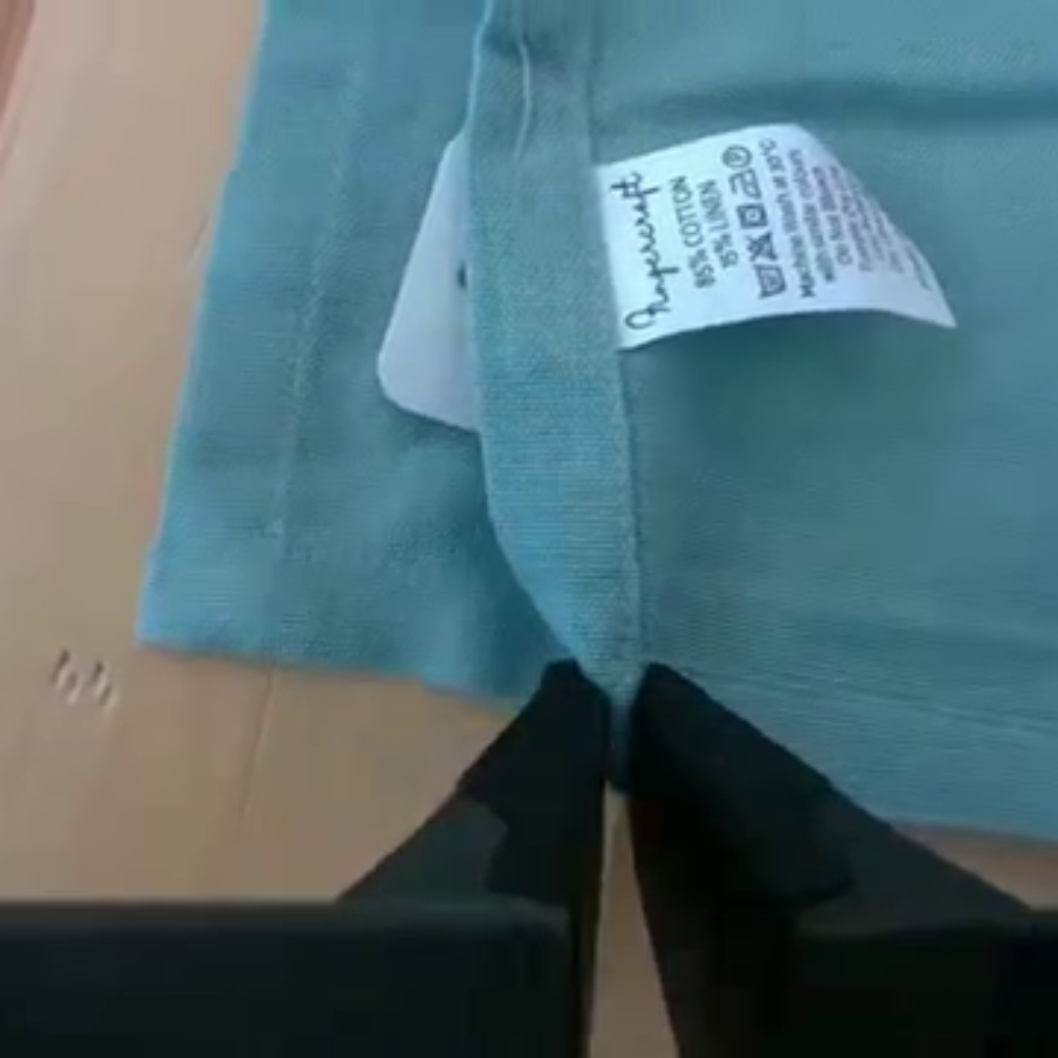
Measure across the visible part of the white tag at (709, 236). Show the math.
Actual span ≈ 3.5 cm
Edge pixels: (608, 244), (892, 223)
Apparent span = √((892 - 608)² + (244 - 223)²) = 285 px
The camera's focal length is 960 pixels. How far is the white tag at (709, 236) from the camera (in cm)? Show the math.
Depth = focal length · actual span / apparent span = 960 · 3.5 / 285 = 11.8 cm
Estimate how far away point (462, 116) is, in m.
0.12
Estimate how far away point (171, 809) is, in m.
0.11
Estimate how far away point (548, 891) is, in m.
0.06
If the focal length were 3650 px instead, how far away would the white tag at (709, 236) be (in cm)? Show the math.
Depth = focal length · actual span / apparent span = 3650 · 3.5 / 285 = 44.8 cm
